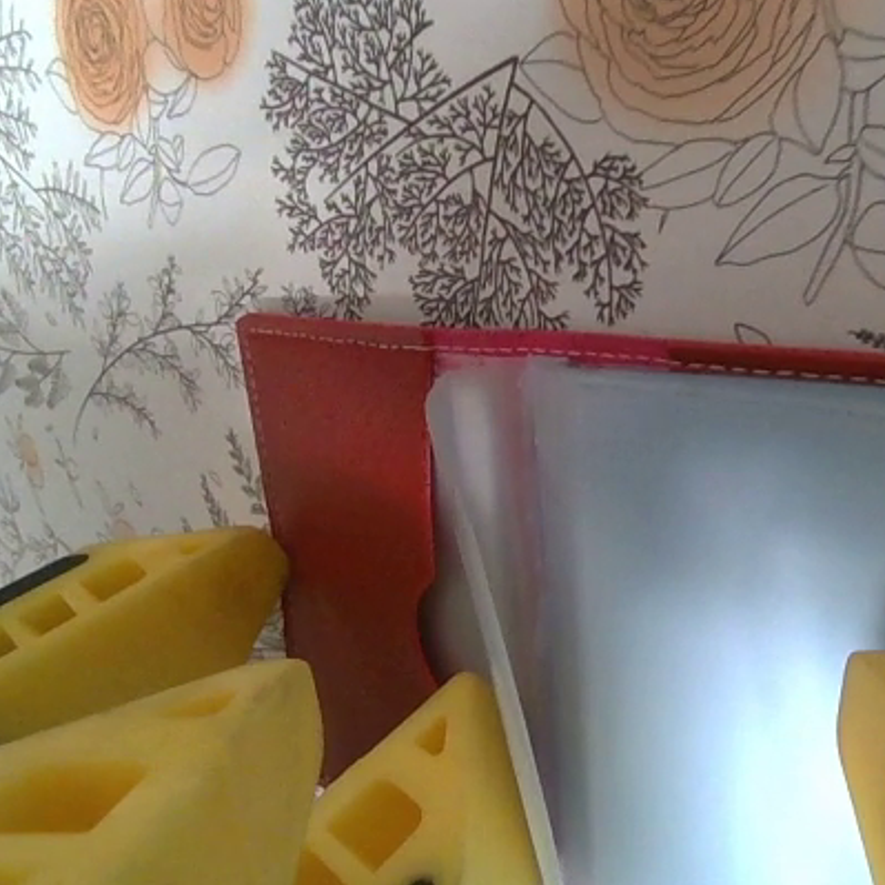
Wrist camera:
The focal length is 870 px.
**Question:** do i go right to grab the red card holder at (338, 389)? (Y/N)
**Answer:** N.

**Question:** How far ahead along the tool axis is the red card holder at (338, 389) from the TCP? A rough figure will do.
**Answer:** Approximately 8 centimetres.

